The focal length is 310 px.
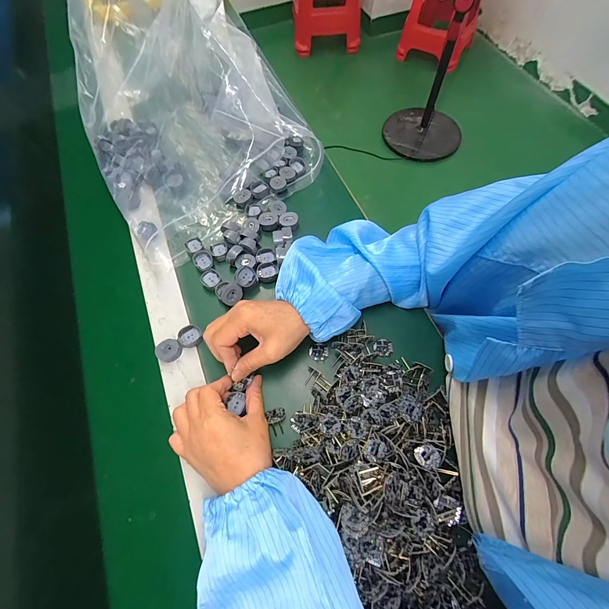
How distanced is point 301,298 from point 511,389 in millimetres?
218

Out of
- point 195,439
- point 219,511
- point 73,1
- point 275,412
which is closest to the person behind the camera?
point 219,511

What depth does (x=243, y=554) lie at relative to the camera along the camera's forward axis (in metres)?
0.243

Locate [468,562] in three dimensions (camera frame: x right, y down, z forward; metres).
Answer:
(0.158, 0.249, 0.297)

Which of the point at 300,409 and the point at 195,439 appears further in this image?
the point at 300,409

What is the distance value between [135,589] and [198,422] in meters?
0.170

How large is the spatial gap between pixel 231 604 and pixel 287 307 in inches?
10.25

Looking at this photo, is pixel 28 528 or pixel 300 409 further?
pixel 28 528

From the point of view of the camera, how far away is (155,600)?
11.63 inches

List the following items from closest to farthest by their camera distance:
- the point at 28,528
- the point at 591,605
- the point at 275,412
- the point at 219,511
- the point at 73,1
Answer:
the point at 591,605, the point at 219,511, the point at 275,412, the point at 28,528, the point at 73,1

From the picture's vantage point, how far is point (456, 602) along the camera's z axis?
273mm

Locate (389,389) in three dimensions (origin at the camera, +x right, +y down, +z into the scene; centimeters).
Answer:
(9.8, 9.7, 35.2)

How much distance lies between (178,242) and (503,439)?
1.512 ft

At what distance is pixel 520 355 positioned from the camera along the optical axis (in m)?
0.232

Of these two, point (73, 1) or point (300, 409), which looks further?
point (73, 1)

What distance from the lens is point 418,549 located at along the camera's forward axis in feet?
0.943

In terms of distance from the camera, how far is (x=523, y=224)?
0.250 m

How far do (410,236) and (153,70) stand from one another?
56.4 centimetres

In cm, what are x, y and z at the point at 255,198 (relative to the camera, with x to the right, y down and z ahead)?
(-7.8, -16.7, 48.6)

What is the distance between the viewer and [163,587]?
30.1cm

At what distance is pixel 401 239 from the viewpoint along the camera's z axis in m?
0.387

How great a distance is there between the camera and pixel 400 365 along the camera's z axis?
374mm

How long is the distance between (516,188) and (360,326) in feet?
0.728
